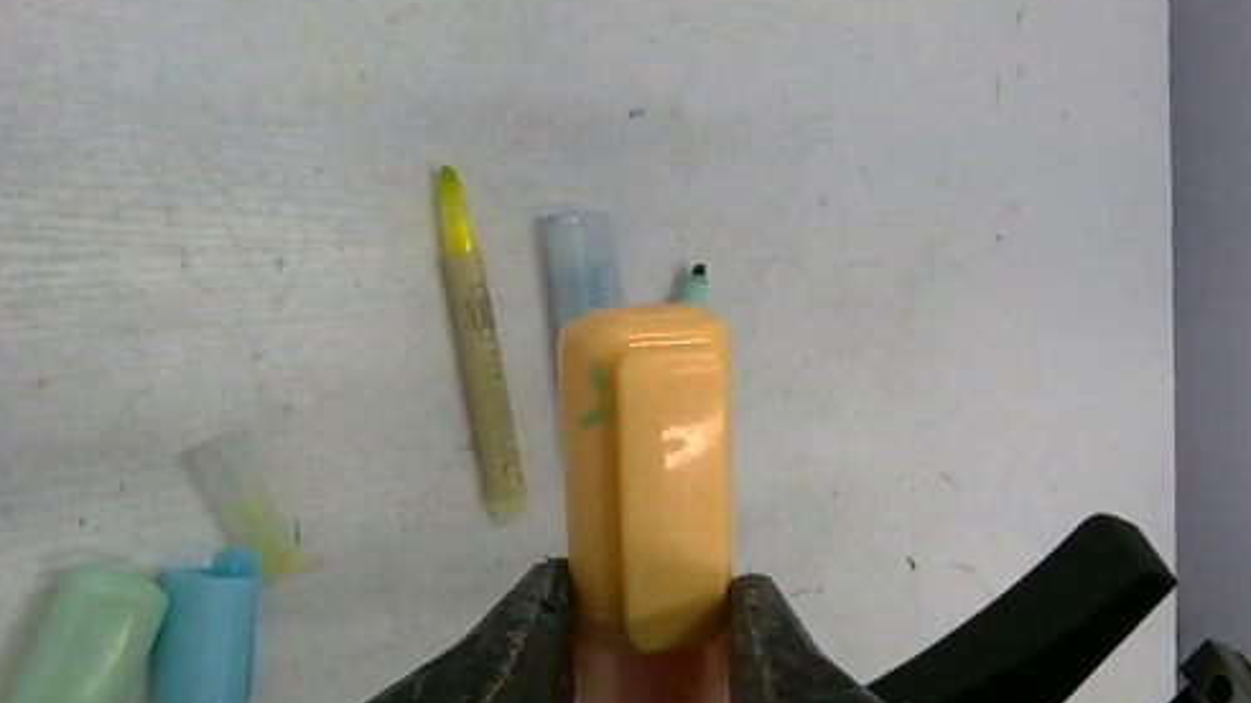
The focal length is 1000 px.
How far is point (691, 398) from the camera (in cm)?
12.6
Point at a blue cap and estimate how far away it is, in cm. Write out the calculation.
Position in the image: (205, 648)
Edge pixels: (158, 634), (254, 643)
Apparent size = √((254 − 158)² + (643 − 634)²) = 96 px
Physical size ≈ 2.2 cm
Depth = focal length × physical size / apparent size = 1000 × 2.2 / 96 = 22.9 cm
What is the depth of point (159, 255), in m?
0.249
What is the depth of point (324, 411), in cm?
27.9
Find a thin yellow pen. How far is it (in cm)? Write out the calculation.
Position in the image: (459, 253)
Edge pixels: (443, 169), (511, 517)
Apparent size = √((511 − 443)² + (517 − 169)²) = 355 px
Physical size ≈ 10.6 cm
Depth = focal length × physical size / apparent size = 1000 × 10.6 / 355 = 29.9 cm
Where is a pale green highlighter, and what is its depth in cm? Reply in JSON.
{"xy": [80, 681], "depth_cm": 22.9}
